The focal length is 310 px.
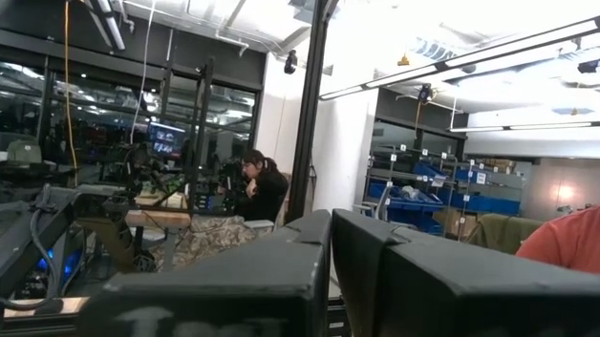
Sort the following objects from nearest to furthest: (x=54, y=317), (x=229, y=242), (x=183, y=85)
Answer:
(x=54, y=317)
(x=229, y=242)
(x=183, y=85)

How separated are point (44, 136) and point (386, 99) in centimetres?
475.6

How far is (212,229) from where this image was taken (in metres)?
2.463

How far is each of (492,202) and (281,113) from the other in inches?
145.33

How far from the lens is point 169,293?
0.034 metres

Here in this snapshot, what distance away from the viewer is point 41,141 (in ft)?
12.136

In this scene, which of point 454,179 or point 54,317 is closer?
point 54,317

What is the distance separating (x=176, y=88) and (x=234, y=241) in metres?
2.996

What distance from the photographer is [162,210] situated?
195.4 cm

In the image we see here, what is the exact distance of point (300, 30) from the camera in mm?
4159

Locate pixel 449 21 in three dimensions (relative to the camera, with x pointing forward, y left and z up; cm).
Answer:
(318.0, -155.3, 152.9)

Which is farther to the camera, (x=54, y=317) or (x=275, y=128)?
(x=275, y=128)

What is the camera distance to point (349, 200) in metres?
4.514

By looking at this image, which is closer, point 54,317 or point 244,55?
point 54,317

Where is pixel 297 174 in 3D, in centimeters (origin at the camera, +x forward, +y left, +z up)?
(79.6, 0.6, -1.5)

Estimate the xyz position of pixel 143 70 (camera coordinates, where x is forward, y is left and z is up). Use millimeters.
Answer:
(4222, 2131, 1343)

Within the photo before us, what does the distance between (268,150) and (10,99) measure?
315.1 centimetres

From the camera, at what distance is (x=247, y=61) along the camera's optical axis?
4869 mm

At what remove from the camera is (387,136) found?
197.94 inches

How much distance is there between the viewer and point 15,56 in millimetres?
3629

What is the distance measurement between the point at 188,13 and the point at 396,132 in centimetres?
351.4

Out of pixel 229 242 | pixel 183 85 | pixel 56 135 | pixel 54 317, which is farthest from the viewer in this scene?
pixel 183 85

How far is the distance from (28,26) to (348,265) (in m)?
5.120
